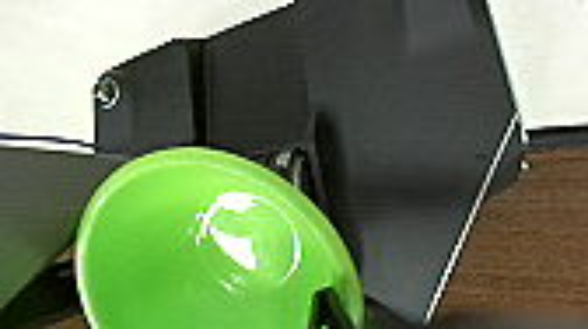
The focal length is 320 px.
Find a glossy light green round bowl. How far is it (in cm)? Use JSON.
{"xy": [218, 246], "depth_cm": 17.1}
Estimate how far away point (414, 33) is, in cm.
38.4
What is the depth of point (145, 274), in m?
0.158
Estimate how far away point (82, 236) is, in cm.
13.1
